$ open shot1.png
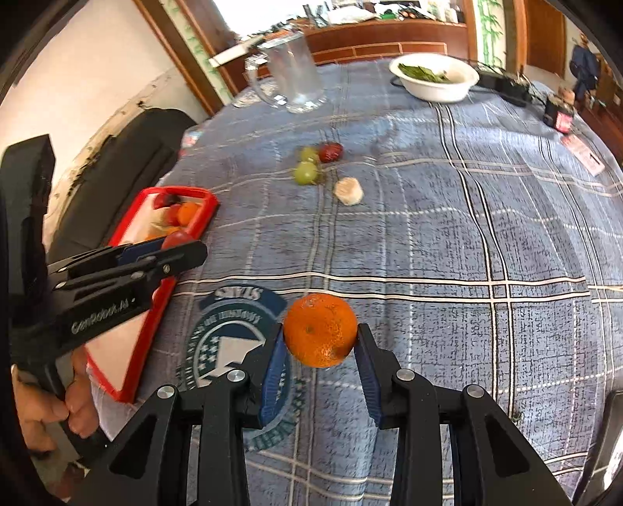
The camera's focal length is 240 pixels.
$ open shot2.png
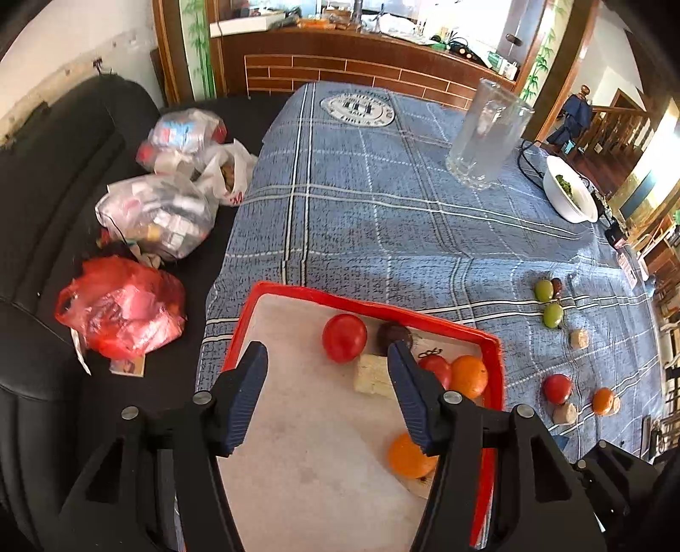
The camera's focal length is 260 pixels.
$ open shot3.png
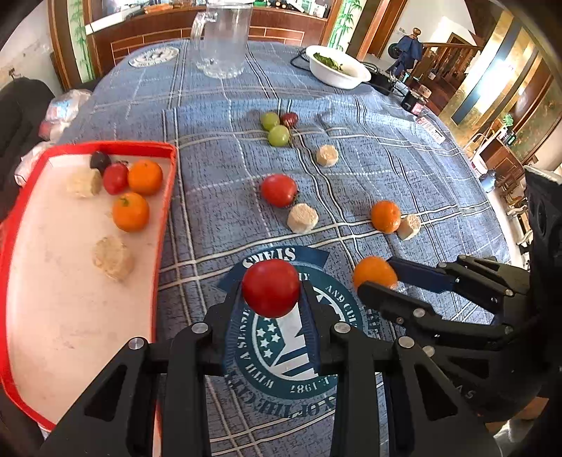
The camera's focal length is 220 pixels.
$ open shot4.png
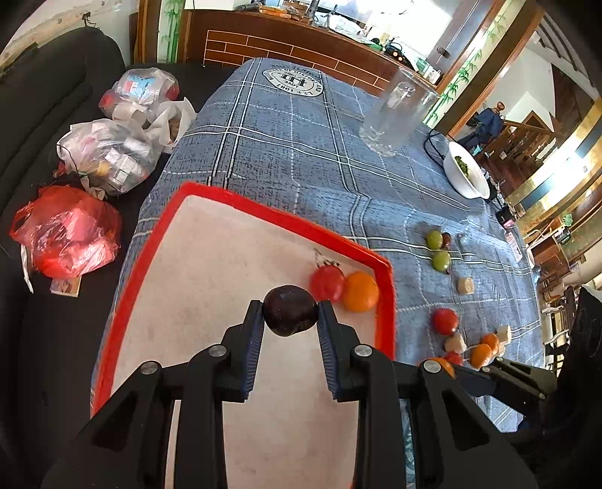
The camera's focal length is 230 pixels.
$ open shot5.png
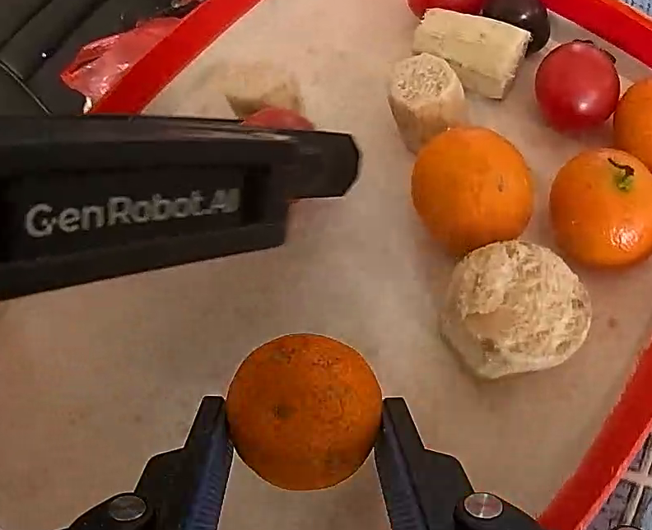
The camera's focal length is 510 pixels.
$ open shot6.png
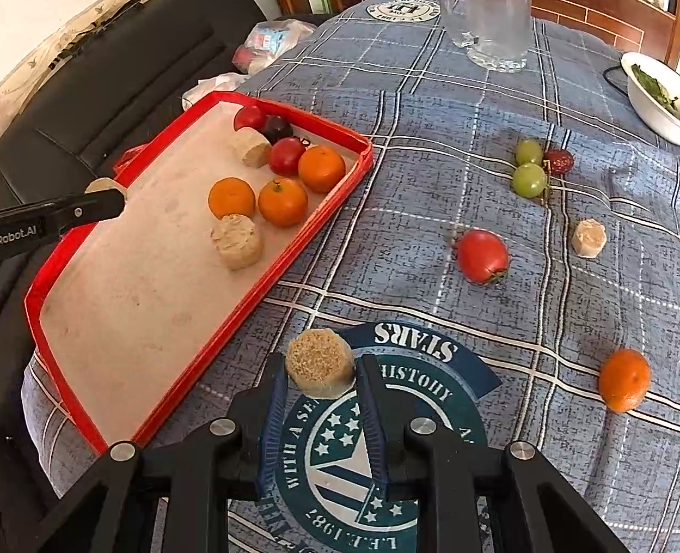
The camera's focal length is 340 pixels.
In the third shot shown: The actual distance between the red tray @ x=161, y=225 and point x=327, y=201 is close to 16.7 cm.
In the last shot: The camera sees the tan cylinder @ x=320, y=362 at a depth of 11.2 cm.
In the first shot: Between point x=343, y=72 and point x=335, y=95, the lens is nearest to point x=335, y=95.
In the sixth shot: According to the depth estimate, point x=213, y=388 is 19.7 cm from the camera.
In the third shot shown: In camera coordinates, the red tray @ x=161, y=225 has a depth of 15.4 cm.
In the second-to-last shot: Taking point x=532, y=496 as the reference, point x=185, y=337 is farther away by 4.1 cm.
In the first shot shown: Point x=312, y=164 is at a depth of 26.3 cm.
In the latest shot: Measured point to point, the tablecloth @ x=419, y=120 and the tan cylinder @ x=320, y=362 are 25.3 cm apart.
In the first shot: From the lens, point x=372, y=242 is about 20.5 cm away.
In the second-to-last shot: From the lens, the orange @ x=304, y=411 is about 10.2 cm away.
